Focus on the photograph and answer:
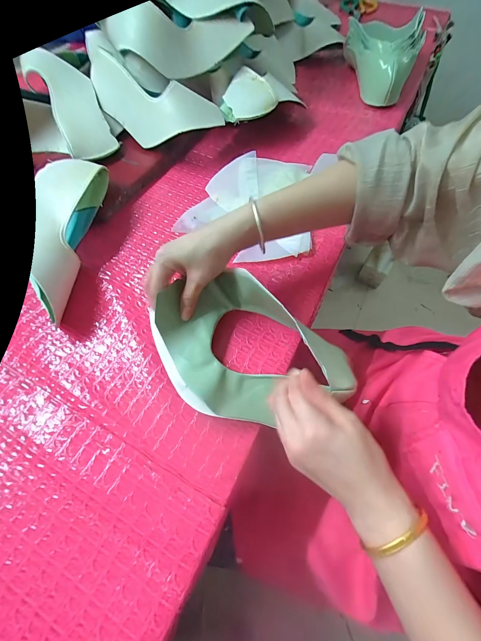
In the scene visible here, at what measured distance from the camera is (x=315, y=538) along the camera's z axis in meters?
0.329

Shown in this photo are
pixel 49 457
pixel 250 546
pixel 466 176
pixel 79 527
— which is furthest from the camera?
pixel 250 546

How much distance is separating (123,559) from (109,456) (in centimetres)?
8.3

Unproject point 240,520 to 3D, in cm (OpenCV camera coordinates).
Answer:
(0.0, 25.1, 33.4)

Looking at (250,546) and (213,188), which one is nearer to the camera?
(250,546)

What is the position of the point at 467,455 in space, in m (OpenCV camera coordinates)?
(0.182, 0.108, 0.213)

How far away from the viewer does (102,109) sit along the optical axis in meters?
0.467

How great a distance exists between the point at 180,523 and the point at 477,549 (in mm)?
238

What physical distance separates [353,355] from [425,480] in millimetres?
233

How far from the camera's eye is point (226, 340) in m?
0.315

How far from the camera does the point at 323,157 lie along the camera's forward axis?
17.89 inches

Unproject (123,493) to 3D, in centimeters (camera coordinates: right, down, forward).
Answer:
(-10.7, 15.8, 24.3)

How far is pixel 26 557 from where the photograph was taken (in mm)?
227

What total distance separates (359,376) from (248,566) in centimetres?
30.1

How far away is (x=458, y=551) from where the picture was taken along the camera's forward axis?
22.0 centimetres

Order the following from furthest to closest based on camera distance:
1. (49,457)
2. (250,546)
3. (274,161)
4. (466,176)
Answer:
(274,161)
(250,546)
(49,457)
(466,176)

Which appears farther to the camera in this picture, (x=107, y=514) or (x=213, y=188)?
(x=213, y=188)

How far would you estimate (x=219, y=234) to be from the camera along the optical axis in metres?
0.253

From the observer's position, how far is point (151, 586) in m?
0.215

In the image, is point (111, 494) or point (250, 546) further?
point (250, 546)

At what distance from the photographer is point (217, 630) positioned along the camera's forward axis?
793 mm

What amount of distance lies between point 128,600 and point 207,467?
0.109 metres

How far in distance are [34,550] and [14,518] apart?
0.035m
